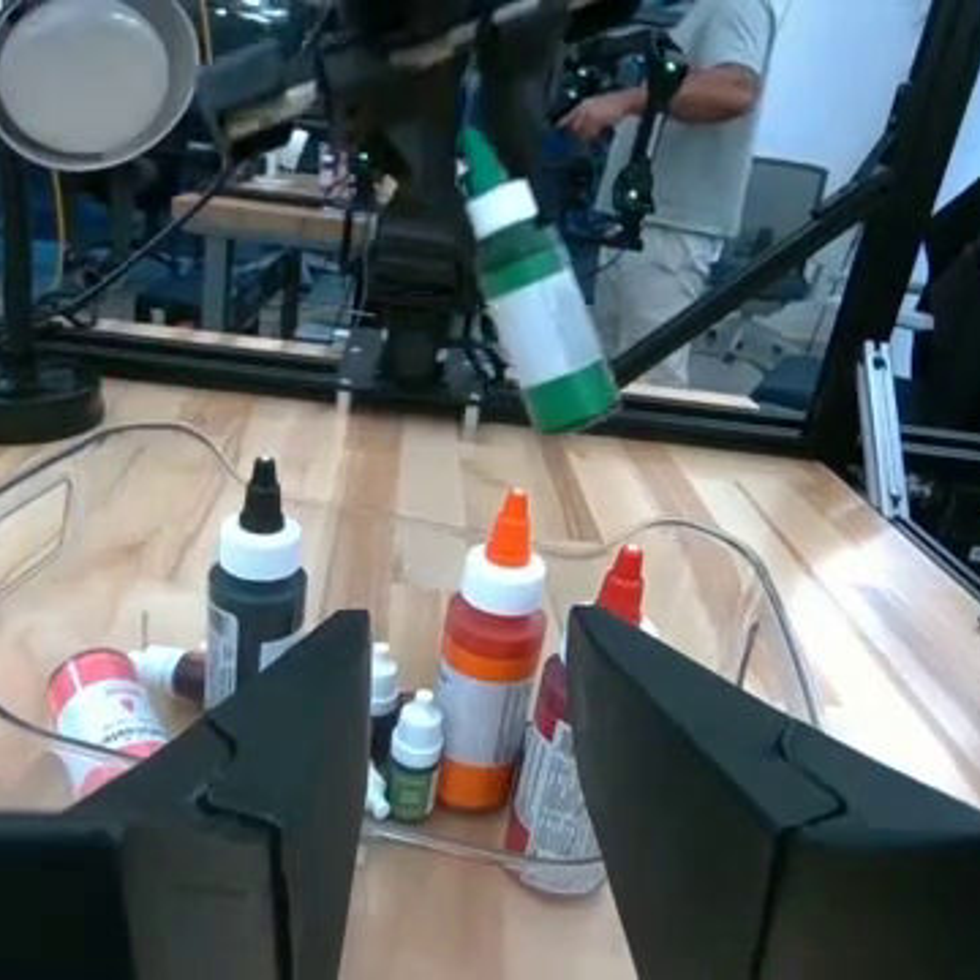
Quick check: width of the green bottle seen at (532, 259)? Roughly 3.6 cm.
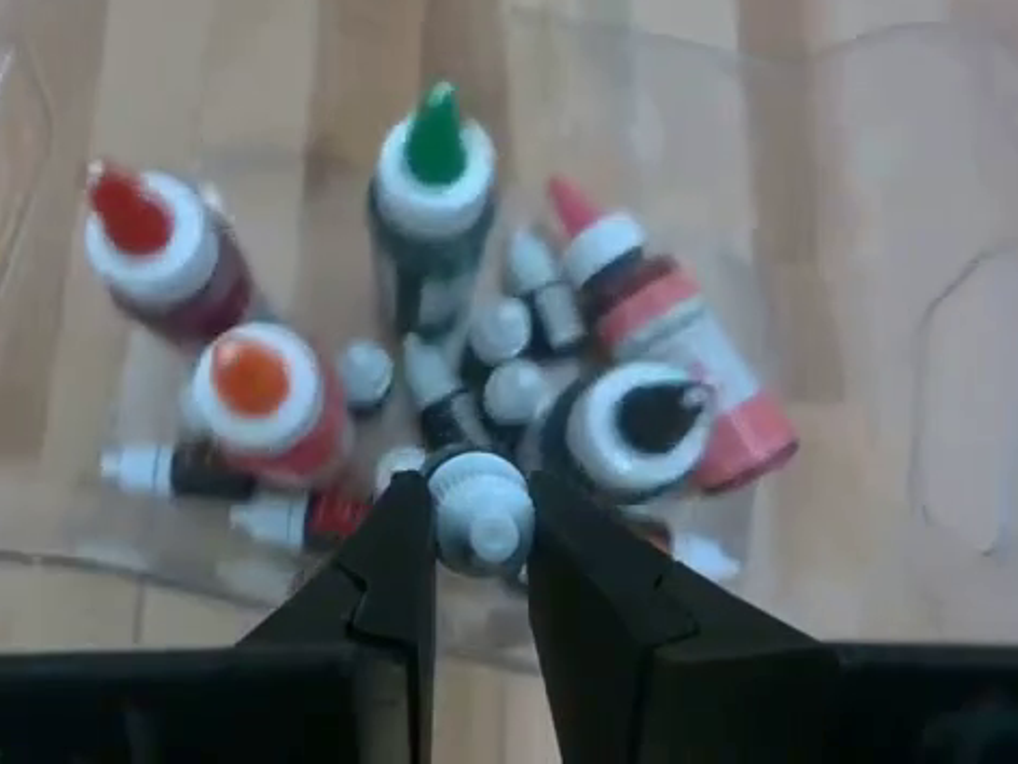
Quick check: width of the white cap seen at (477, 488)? Roughly 1.3 cm.
